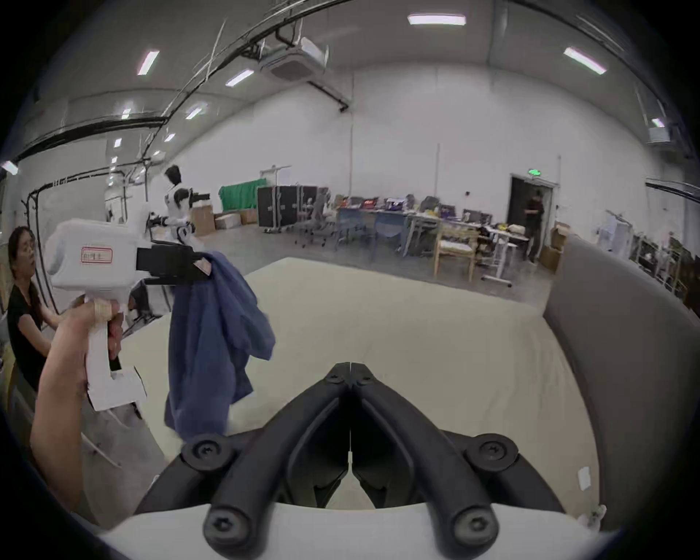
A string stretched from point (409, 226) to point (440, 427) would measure 3.36 m.
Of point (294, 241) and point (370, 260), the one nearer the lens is point (370, 260).
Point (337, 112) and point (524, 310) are 7.20 m apart.
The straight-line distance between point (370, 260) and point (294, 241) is 2.04 m.
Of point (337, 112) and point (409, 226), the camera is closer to point (409, 226).
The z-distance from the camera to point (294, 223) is 5.80 m.
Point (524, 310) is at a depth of 0.98 m.
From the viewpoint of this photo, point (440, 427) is 0.44 m away.
